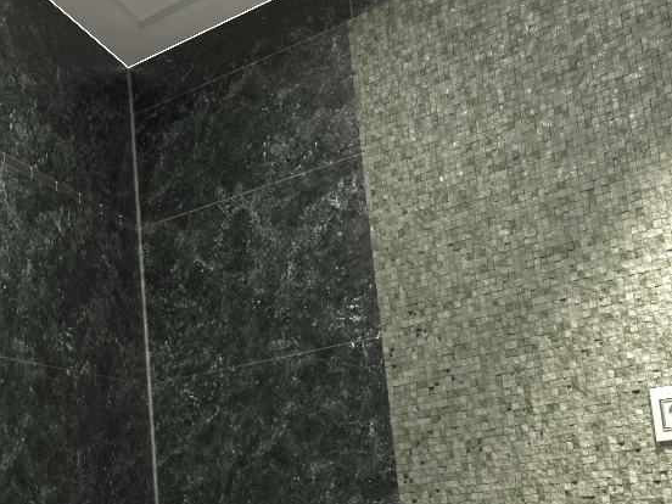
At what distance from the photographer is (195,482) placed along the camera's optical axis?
3549 mm

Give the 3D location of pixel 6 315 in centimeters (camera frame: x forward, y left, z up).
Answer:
(291, 88, -17)

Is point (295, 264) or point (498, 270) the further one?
point (295, 264)

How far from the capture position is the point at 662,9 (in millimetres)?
2658

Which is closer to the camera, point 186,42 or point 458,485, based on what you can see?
point 458,485

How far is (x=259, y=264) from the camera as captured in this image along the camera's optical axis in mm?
3470

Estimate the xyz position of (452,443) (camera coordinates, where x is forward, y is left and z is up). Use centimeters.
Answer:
(291, -32, -53)

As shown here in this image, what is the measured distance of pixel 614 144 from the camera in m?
2.70

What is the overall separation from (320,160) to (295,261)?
12.8 inches

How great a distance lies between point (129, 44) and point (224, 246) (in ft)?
2.69

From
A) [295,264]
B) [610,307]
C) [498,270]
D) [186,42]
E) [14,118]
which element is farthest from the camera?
[186,42]

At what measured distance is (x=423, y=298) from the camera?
9.94ft

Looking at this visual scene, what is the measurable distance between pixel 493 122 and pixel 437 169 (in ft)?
0.71

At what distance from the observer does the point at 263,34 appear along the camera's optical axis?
11.7 feet

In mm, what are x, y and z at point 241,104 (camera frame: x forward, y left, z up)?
(3608, 309, 489)

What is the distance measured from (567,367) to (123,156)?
6.15ft

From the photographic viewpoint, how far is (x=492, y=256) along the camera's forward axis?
9.50 ft

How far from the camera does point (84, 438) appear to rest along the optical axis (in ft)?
10.6

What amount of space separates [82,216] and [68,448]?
76 centimetres

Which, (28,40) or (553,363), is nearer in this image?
(553,363)

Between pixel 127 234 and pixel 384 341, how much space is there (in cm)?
114

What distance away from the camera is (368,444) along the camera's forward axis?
3099mm

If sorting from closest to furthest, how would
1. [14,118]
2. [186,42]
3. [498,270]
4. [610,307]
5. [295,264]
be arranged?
[610,307] → [498,270] → [14,118] → [295,264] → [186,42]
